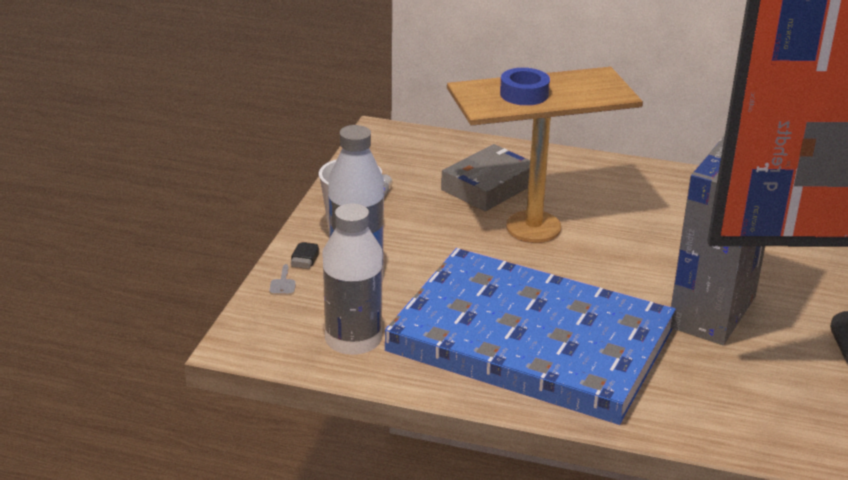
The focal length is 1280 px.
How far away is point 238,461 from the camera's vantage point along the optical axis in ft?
6.777

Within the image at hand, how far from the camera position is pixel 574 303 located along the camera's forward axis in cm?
124.6

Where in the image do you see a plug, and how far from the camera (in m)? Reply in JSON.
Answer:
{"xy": [304, 255], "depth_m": 1.334}

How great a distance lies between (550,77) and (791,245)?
0.340 metres

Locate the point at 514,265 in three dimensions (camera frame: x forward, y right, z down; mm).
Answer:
(1301, 92, 26)

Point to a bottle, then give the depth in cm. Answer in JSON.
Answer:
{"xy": [352, 283], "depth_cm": 116.9}

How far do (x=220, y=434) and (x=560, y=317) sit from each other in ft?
3.404

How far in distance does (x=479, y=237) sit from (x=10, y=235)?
1.526 meters

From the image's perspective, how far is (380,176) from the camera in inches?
49.24

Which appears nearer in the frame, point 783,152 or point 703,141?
point 783,152

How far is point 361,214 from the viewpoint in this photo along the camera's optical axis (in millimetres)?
1157

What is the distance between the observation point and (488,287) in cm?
126.7

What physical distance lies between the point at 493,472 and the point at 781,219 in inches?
41.00

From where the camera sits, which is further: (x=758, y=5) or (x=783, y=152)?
(x=783, y=152)

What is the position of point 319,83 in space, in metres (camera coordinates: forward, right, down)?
(3.250, -0.265, -0.396)

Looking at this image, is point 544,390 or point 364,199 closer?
point 544,390

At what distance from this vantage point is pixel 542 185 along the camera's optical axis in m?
1.370

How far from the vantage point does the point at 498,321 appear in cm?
121.9

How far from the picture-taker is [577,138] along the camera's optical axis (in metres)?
1.754
